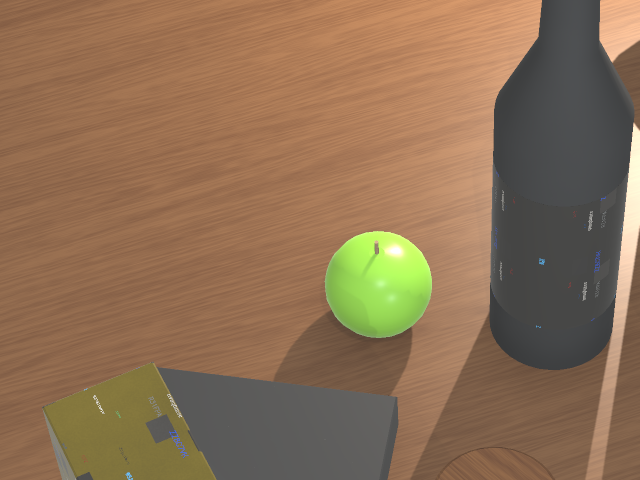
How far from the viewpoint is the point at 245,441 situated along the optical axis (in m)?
1.110

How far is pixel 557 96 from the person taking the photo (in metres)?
1.011

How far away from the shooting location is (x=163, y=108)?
52.34 inches

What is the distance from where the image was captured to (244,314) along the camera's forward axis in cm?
120.9

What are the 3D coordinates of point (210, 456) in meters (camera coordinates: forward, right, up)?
(1.105, -0.063, -0.124)

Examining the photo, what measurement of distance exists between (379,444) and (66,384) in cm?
20.6

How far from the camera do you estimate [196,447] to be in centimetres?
80.5

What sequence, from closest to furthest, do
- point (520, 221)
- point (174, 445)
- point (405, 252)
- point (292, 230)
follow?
1. point (174, 445)
2. point (520, 221)
3. point (405, 252)
4. point (292, 230)

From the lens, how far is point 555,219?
1063 millimetres

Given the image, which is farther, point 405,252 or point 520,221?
point 405,252

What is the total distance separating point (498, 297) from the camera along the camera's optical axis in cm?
114.9

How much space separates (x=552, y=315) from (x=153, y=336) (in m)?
0.251

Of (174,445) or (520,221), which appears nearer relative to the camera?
(174,445)

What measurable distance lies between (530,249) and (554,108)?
0.105 meters

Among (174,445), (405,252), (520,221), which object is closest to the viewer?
(174,445)

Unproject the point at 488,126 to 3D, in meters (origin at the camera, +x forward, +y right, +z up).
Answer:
(1.302, 0.114, 0.077)

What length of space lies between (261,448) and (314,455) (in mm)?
31

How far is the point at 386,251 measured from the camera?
3.798ft

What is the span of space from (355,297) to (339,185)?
142mm

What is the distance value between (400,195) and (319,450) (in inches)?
8.94

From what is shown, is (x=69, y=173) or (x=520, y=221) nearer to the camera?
(x=520, y=221)

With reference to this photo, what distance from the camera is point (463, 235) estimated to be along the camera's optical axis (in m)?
1.241

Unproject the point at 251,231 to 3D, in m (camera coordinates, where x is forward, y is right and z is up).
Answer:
(1.253, -0.044, 0.006)
